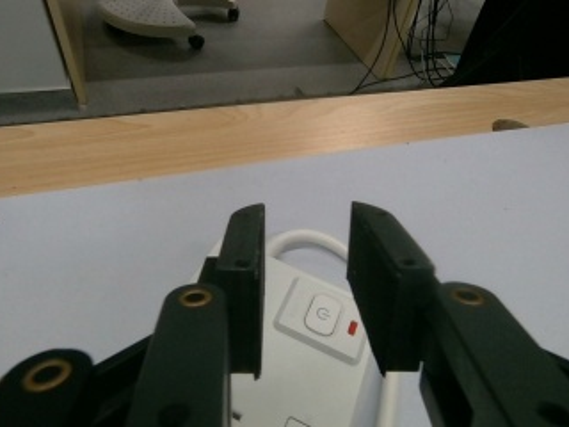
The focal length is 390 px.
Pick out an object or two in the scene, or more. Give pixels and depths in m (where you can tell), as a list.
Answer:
- small red light (352,328)
- push button (320,315): 0.167 m

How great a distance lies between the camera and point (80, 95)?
1.243 m

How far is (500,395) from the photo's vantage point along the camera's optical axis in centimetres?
5.0

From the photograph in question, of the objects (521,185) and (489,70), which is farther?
(489,70)

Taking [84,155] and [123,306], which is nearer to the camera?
[123,306]

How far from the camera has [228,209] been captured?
23.6 cm

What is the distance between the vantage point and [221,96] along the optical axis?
1.409 metres

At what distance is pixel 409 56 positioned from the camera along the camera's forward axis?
1.679m

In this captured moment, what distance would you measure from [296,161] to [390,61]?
147.1 cm

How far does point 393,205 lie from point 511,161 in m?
0.123

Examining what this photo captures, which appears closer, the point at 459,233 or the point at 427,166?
the point at 459,233

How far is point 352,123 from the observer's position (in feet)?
1.144

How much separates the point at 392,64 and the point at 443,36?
1.443ft

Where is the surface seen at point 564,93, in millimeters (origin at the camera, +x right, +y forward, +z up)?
(311, 439, 134)

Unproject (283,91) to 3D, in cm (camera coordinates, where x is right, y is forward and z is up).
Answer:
(-0.5, 148.5, 46.8)

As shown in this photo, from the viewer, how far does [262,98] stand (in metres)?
1.437

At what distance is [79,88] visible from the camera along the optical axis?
48.24 inches

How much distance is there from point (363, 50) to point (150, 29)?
882 millimetres
